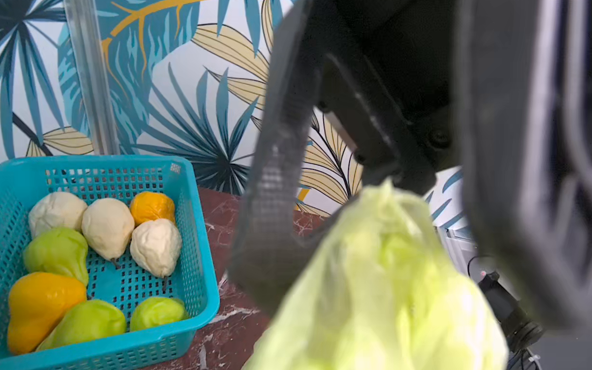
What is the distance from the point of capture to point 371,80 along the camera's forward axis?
0.101 m

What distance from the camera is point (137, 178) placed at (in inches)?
23.86

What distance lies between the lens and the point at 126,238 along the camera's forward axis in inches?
20.93

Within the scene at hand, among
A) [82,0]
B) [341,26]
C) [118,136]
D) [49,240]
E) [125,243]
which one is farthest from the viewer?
[118,136]

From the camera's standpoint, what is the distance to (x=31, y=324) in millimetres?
390

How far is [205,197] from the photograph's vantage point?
718mm

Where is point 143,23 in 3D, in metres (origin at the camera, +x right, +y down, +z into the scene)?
(-0.278, -0.275, 0.651)

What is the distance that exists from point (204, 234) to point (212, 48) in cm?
35.6

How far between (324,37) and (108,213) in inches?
20.87

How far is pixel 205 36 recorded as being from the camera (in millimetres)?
642

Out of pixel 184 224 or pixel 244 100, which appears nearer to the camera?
pixel 184 224

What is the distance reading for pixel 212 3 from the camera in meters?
0.613

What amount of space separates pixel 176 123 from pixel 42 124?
22.3 centimetres

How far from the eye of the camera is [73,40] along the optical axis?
66.0cm

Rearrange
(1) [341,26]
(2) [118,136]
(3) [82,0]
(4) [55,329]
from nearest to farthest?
1. (1) [341,26]
2. (4) [55,329]
3. (3) [82,0]
4. (2) [118,136]

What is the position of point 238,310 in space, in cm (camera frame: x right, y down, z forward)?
(-8.6, 18.2, 49.7)

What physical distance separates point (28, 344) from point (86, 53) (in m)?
0.500

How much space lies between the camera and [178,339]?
38.1cm

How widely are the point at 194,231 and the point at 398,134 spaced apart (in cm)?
42.6

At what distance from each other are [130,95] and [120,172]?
20.2 cm

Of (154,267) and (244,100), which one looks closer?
(154,267)

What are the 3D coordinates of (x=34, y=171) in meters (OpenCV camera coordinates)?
(-0.405, -0.017, 0.548)

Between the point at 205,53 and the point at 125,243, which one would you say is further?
the point at 205,53
